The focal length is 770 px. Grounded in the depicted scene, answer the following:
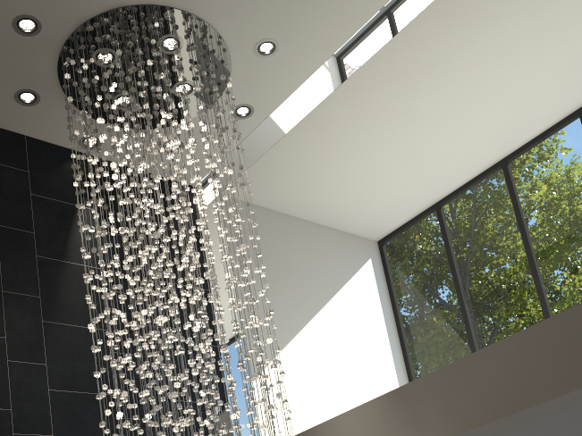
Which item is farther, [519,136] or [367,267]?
[367,267]

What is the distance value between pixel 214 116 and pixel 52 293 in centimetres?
186

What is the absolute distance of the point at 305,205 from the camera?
838 cm

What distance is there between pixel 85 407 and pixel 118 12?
2.79m

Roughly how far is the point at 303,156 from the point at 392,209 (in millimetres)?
1577

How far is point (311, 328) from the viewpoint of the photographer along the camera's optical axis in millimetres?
7839

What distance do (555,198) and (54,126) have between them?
15.2ft

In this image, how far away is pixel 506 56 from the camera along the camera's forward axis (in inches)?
275

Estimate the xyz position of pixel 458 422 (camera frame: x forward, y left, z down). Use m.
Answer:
(5.15, -1.15, 1.37)

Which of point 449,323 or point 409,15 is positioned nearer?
point 409,15

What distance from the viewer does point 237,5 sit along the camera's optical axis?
5979 mm

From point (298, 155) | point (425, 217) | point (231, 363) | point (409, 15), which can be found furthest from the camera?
point (425, 217)

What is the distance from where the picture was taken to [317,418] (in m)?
7.25

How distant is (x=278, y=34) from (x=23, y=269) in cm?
260

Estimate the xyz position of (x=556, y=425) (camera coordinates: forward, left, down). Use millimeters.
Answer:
(5399, -1921, 1462)

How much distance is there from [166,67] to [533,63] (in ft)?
10.5

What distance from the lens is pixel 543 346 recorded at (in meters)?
4.83

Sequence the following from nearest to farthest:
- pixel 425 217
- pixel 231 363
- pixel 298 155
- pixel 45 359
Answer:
pixel 45 359 < pixel 231 363 < pixel 298 155 < pixel 425 217

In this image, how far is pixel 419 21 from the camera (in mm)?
6445

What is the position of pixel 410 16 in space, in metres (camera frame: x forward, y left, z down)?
(6.38, -0.90, -1.45)

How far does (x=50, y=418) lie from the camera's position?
546 centimetres

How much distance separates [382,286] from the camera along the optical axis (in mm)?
9000

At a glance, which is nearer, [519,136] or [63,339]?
[63,339]
